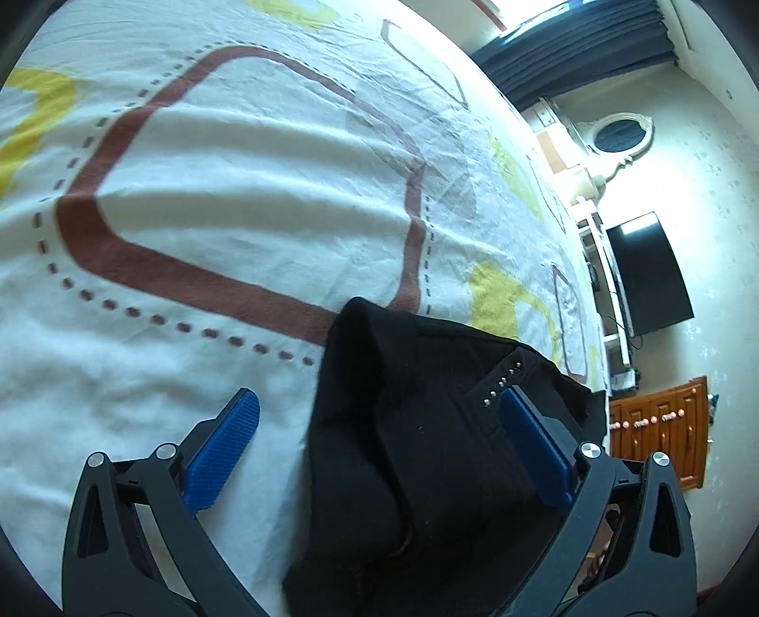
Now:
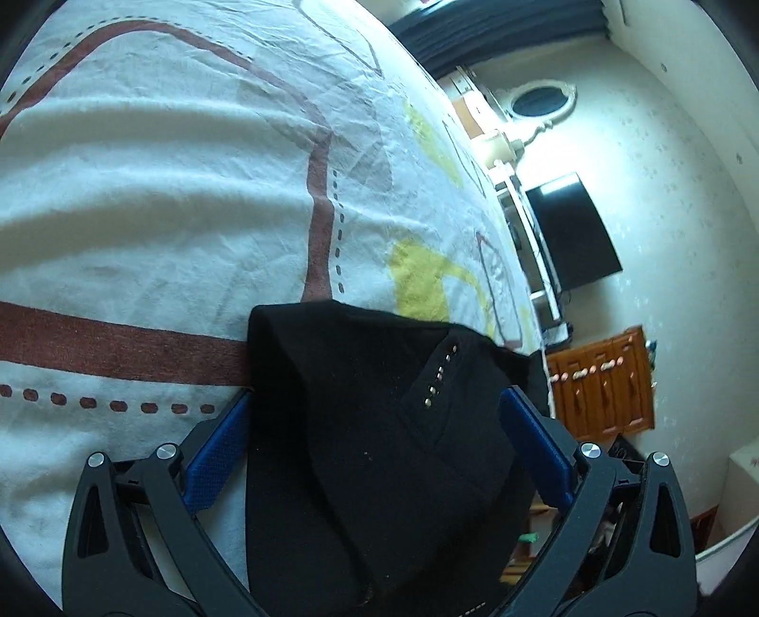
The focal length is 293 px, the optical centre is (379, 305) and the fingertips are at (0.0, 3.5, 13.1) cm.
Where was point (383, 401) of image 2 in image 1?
[447, 393]
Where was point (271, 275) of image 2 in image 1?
[374, 271]
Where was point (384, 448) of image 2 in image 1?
[440, 430]
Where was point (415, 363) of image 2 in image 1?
[481, 369]
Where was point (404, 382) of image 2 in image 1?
[468, 383]
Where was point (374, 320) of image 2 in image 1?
[444, 327]
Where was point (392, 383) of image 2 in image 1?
[456, 381]
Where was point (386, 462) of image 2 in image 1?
[444, 438]
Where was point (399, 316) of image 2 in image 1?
[470, 327]
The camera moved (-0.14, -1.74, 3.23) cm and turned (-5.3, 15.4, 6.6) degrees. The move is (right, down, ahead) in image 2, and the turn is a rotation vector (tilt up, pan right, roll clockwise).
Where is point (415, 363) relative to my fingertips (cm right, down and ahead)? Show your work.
Match in image 1: (481, 369)
Lens distortion: small
Corrected for the turn = (481, 369) rotated by (5.3, -15.4, -6.6) degrees = (402, 331)
Disparity in y = 331 - 363 = -32 px
Pixels from centre = 331 - 305 = 26 px
Depth = (focal length * move down - pixels from centre * move ahead) / disparity = (293 * (-1.74) - 26 * 3.23) / (-32) = (-509.82 - 83.98) / (-32) = -593.8 / (-32) = 18.6 cm
Right of the camera = (x - centre x) * depth / focal length = (415 - 379) * 18.6 / 293 = 2.3 cm
Down from the camera = (y - centre y) * depth / focal length = (363 - 305) * 18.6 / 293 = 3.7 cm
From the fingertips = (right, down, depth) - fingertips = (2.3, 3.7, 18.6) - (0.0, 3.5, 13.1) = (2.3, 0.2, 5.5) cm
Between the fingers? no
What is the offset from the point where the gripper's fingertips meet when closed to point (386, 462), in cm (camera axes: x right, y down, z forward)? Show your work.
Match in image 1: (444, 438)
Lens distortion: significant, but it mostly cancels in the depth
Corrected for the turn = (444, 438) rotated by (5.3, -15.4, -6.6) degrees = (376, 400)
Disparity in y = 400 - 462 = -62 px
Pixels from centre = 400 - 305 = 95 px
Depth = (focal length * move down - pixels from centre * move ahead) / disparity = (293 * (-1.74) - 95 * 3.23) / (-62) = (-509.82 - 306.85) / (-62) = -816.67 / (-62) = 13.2 cm
Right of the camera ~ 0.4 cm
Down from the camera ~ 7.9 cm
From the fingertips = (right, down, depth) - fingertips = (0.4, 7.9, 13.2) - (0.0, 3.5, 13.1) = (0.4, 4.4, 0.1) cm
Between the fingers? no
